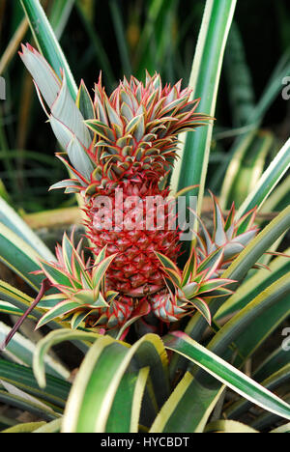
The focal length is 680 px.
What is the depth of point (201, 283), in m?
0.681
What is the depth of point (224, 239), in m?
0.720
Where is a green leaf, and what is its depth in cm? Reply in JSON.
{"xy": [109, 380], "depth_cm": 55.9}
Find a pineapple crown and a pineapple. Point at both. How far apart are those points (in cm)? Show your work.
Pineapple crown: at (113, 126), depth ≈ 64.9 cm
Pineapple: at (130, 207), depth ≈ 68.0 cm
Difference across the image ≈ 7.8 cm
Depth difference = 68.0 - 64.9 = 3.1 cm
Total distance = sqrt(difference across the image^2 + depth difference^2) = sqrt(7.8^2 + 3.1^2) = 8.4 cm
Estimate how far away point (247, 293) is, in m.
0.833
